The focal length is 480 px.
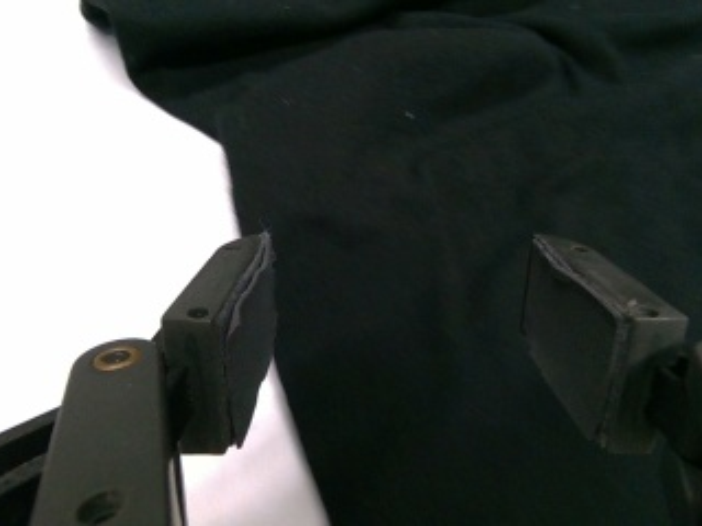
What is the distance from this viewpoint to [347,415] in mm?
122

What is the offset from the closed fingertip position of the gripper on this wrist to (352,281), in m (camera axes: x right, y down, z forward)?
(-0.014, -0.001, 0.033)

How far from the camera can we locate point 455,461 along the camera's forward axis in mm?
118

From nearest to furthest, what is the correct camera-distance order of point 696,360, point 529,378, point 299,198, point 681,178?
point 696,360, point 529,378, point 299,198, point 681,178

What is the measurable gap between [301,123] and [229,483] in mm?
124

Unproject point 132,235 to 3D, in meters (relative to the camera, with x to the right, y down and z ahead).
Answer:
(-0.064, -0.008, 0.141)

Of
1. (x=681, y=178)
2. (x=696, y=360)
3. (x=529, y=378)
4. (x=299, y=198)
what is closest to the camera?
(x=696, y=360)

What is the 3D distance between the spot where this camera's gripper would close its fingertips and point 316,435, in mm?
43

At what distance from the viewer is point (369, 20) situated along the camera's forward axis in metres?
0.207

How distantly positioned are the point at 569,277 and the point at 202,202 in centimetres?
11.2

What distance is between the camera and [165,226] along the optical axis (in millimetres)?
145

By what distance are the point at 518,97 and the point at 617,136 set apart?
0.047 m

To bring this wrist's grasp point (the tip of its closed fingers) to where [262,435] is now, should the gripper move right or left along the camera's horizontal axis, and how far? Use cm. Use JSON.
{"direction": "left", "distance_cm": 3.6}

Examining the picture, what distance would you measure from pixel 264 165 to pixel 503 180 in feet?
0.292

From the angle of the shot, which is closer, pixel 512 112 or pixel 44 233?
pixel 44 233

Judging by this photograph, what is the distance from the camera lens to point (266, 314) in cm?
9.4

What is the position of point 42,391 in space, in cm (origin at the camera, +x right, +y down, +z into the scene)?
(-7.3, 3.0, 11.4)

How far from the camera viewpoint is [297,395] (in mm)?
123

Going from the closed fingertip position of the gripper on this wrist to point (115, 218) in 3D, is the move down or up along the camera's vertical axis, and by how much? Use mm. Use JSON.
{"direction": "up", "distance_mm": 20}

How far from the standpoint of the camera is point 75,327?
12.4 centimetres

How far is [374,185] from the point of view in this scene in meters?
0.168

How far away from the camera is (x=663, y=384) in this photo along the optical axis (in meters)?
0.068

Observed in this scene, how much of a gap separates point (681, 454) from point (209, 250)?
0.122 m

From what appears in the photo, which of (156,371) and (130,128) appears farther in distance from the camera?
(130,128)

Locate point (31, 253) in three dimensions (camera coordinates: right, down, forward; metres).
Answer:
(-0.088, -0.003, 0.133)

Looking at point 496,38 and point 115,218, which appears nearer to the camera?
point 115,218

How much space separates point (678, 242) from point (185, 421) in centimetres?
18.5
